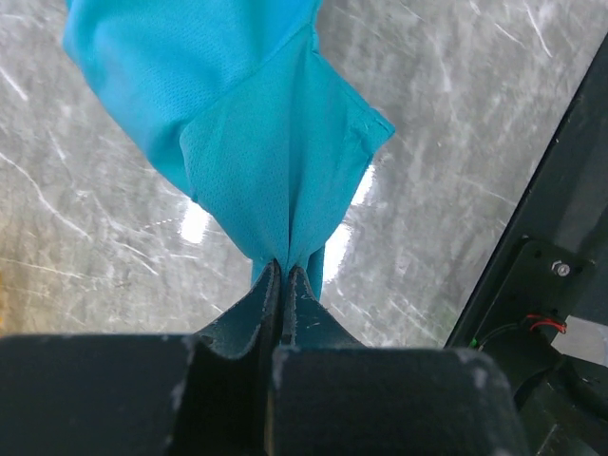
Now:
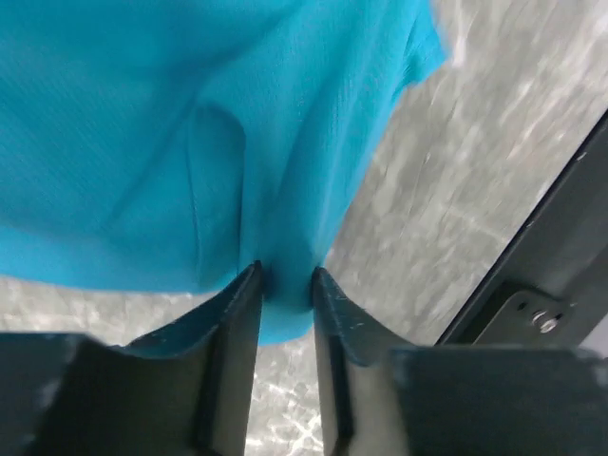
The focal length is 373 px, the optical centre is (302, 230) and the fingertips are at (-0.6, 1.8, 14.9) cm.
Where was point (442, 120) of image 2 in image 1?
[444, 121]
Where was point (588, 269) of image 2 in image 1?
[595, 229]
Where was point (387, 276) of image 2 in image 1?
[425, 225]
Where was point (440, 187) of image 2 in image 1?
[452, 163]
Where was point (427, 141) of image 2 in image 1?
[436, 134]
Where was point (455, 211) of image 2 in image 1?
[466, 179]
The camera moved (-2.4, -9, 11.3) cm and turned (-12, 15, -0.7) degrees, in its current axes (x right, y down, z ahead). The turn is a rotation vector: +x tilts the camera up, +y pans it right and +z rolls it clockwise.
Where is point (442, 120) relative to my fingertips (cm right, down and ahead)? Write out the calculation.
In image 1: (444, 121)
Lens distortion: small
Without the rotation = (444, 121) rotated by (12, -15, 0.7) degrees = (349, 41)
Parallax in x = 349 - 442 = -93 px
Pixels from centre = 349 - 302 = 47 px
Depth = (focal length * move right - pixels from centre * move ahead) / parallax = (373 * (-2.4) - 47 * 11.3) / (-93) = (-895.2 - 531.1) / (-93) = -1426.3 / (-93) = 15.3 cm
Right of the camera = (x - centre x) * depth / focal length = (442 - 302) * 15.3 / 373 = 5.7 cm
Down from the camera = (y - centre y) * depth / focal length = (120 - 230) * 15.3 / 373 = -4.5 cm
From the fingertips = (right, down, depth) - fingertips = (5.7, -4.5, 15.3) - (-0.6, 1.8, 14.9) = (6.3, -6.3, 0.4) cm
Between the fingers? no
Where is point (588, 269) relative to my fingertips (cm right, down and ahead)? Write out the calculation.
In image 1: (595, 229)
Lens distortion: small
Without the rotation = (595, 229) rotated by (12, -15, 0.7) degrees = (466, 158)
Parallax in x = 466 - 588 = -122 px
Pixels from centre = 466 - 302 = 164 px
Depth = (focal length * move right - pixels from centre * move ahead) / parallax = (373 * (-2.4) - 164 * 11.3) / (-122) = (-895.2 - 1853.2) / (-122) = -2748.4 / (-122) = 22.5 cm
Right of the camera ~ 17.5 cm
Down from the camera ~ 2.4 cm
From the fingertips = (right, down, depth) - fingertips = (17.5, 2.4, 22.5) - (-0.6, 1.8, 14.9) = (18.1, 0.6, 7.6) cm
Between the fingers? no
